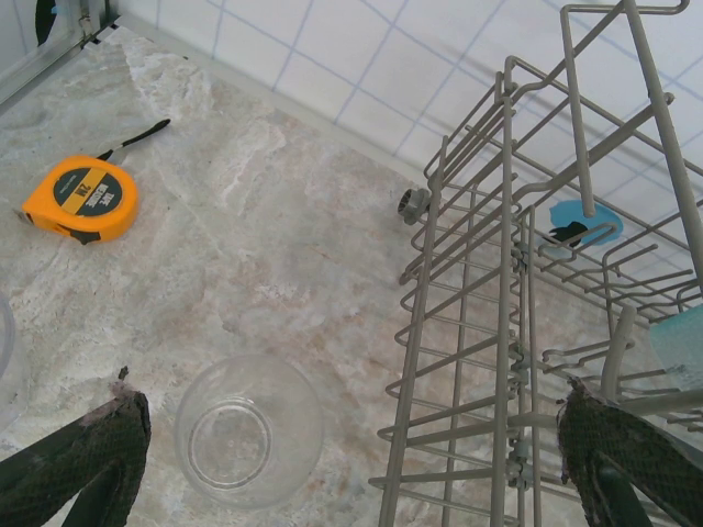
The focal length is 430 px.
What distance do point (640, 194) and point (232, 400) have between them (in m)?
0.45

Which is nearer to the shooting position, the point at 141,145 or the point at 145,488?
the point at 145,488

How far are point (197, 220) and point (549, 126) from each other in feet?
1.12

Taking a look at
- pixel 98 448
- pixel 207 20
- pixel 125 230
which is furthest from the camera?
pixel 207 20

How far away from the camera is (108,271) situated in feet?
0.96

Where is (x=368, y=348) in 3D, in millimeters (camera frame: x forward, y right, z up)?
(344, 15, -66)

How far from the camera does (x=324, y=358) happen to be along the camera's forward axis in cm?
32.5

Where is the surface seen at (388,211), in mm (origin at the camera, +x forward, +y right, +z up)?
(421, 37, 53)

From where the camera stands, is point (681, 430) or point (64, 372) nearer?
point (64, 372)

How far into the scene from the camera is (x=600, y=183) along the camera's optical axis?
45.3cm

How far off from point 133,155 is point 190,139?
0.05m

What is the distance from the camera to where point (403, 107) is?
1.451 feet

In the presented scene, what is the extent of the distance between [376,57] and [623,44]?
207 millimetres

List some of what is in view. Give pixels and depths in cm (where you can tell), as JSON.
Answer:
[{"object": "orange tape measure", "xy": [82, 198], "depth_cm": 28.8}, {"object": "clear cup", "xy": [249, 430]}]

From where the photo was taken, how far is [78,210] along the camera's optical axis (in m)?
0.28

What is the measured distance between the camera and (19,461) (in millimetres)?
64

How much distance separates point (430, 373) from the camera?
352 millimetres

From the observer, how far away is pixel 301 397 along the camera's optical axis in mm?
304
